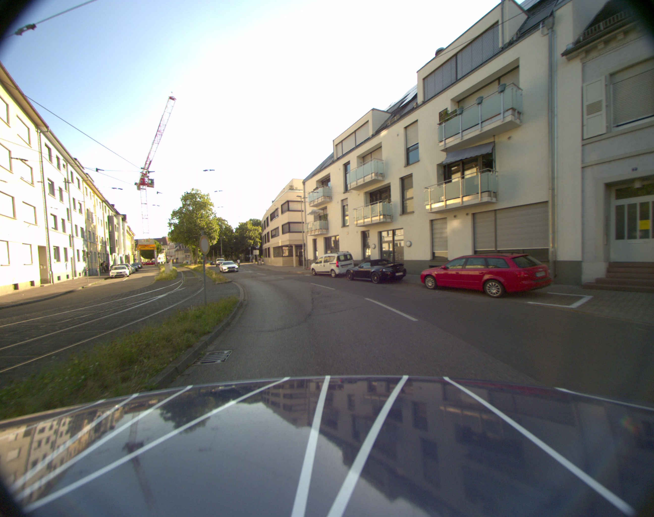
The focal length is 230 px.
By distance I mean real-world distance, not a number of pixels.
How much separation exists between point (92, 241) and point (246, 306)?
37679 millimetres

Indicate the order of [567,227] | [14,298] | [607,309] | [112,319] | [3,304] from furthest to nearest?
[14,298], [3,304], [567,227], [112,319], [607,309]

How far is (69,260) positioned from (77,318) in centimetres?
2442

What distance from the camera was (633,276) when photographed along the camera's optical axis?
25.2ft

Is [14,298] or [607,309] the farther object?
[14,298]

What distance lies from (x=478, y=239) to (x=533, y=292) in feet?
17.0

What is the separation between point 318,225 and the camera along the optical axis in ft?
74.8

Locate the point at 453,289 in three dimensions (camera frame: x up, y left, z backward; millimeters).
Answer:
(-1096, -4850, -8916)

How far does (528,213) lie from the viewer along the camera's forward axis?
31.9ft

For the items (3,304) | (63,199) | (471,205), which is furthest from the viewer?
(63,199)

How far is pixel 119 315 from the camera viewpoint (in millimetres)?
8222

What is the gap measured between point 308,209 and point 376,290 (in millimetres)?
17535

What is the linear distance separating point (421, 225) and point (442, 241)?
162 cm

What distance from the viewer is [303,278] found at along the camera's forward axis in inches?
688

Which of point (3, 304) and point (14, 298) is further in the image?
point (14, 298)

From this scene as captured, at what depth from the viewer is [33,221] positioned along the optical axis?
57.3 ft

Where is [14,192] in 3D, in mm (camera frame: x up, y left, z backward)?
(4502, 20591, -15043)

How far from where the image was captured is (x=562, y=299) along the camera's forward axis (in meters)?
7.88

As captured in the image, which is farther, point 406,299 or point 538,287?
point 406,299

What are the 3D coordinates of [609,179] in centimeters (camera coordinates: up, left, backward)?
(275, -947, -773)

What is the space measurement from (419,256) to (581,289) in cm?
697

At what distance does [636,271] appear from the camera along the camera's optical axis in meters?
7.73

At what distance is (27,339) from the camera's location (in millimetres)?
5869
